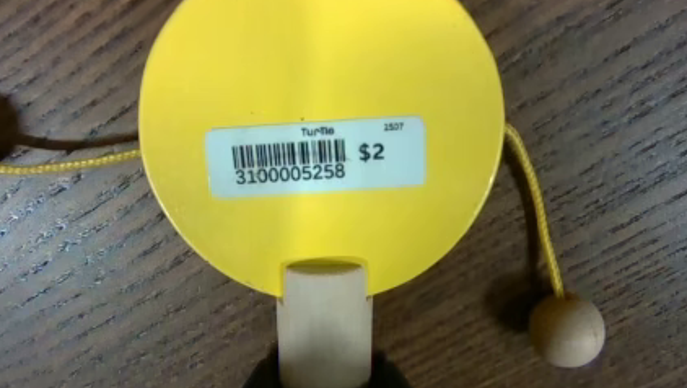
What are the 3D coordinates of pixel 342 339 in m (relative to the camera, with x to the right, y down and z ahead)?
(0.000, 0.021, 0.076)

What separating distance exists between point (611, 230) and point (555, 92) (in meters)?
0.026

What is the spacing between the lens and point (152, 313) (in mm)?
93

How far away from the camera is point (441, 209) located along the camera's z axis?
0.073 metres

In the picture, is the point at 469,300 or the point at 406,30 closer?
the point at 406,30

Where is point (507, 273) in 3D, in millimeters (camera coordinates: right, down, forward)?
(28, 13, 90)

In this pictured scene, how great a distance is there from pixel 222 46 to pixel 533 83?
4.6 centimetres

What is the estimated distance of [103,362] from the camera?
3.80 inches

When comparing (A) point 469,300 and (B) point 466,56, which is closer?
(B) point 466,56

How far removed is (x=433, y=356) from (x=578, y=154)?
0.043 metres

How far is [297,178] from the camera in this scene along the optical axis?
0.072 metres

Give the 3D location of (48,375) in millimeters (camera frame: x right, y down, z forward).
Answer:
(-55, 34, 97)

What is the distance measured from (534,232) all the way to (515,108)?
0.021 meters

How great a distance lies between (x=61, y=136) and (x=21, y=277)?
2.8 centimetres

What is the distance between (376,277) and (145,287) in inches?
1.67

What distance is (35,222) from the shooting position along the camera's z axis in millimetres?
88

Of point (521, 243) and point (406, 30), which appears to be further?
point (521, 243)

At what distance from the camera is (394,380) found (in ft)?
0.269

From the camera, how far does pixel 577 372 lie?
0.097m

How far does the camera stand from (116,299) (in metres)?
0.092

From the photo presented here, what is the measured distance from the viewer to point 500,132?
2.77 inches
